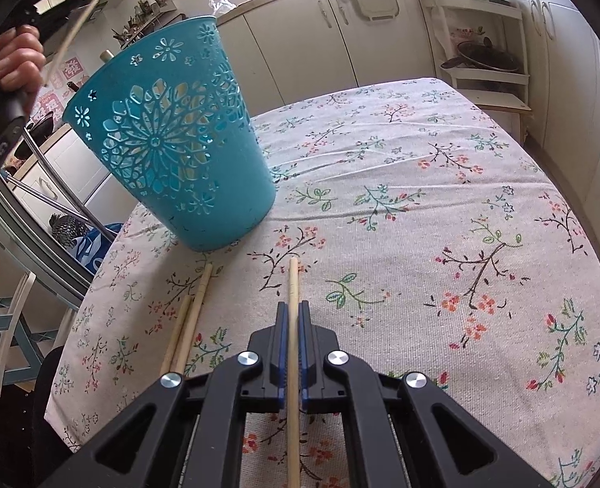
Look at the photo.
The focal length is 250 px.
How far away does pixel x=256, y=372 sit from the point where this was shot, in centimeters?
7
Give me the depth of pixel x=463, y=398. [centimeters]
7
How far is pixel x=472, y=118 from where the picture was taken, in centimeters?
19
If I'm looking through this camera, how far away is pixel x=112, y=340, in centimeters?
16
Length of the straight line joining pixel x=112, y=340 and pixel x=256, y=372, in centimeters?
18
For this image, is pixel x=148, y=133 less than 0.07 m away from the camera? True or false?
false
